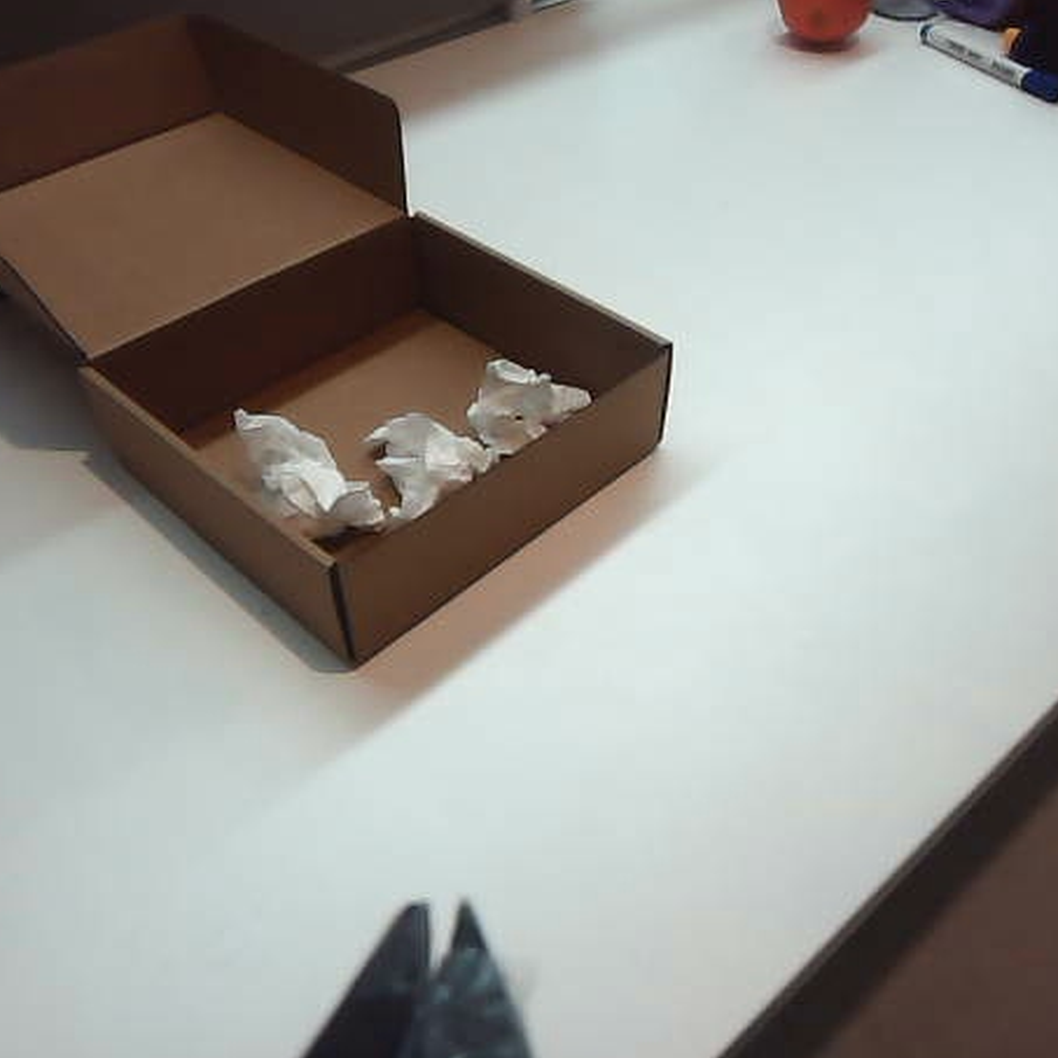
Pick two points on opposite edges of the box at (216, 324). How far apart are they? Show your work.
True span ≈ 22.8 cm
Edge pixels: (112, 443), (398, 119)
Apparent span = √((398 − 112)² + (443 − 119)²) = 432 px
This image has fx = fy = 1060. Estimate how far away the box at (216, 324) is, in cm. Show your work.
Distance = focal length × true span / apparent span = 1060 × 22.8 / 432 = 55.9 cm
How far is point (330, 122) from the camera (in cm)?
60.1
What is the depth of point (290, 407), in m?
0.559
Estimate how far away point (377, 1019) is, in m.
0.080
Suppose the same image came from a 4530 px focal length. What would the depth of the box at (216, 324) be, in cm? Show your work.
Distance = focal length × true span / apparent span = 4530 × 22.8 / 432 = 239.1 cm
